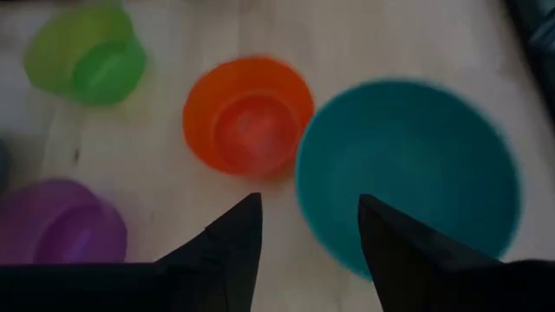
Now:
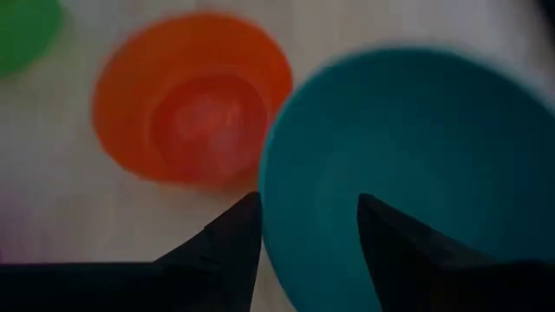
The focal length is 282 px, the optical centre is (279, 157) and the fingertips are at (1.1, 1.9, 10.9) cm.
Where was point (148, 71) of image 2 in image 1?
[211, 97]
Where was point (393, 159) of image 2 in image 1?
[387, 158]
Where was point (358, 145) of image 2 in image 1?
[361, 149]
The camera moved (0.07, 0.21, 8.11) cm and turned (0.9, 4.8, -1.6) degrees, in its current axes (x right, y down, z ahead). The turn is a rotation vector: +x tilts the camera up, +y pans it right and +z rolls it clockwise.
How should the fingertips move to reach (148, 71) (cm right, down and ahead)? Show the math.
Match in image 1: (211, 97)
Lens distortion: small
With the camera's turn undone = (211, 97) rotated by (-0.9, -4.8, 1.6) degrees = (187, 98)
Shift in x = 187 - 148 = 39 px
Pixels from centre = 187 - 279 = -92 px
Depth = (focal length × move right - pixels from centre × move ahead) / shift = (282 × 0.07 - (-92) × 8.11) / 39 = (19.74 - (-746.12)) / 39 = 765.86 / 39 = 19.6 cm
Right of the camera = (x - centre x) × depth / focal length = (148 - 279) × 19.6 / 282 = -9.1 cm
Down from the camera = (y - centre y) × depth / focal length = (71 - 157) × 19.6 / 282 = -6.0 cm
From the fingertips = (right, down, depth) - fingertips = (-9.1, -6.0, 19.6) - (1.1, 1.9, 10.9) = (-10.2, -7.9, 8.7) cm
Between the fingers? no
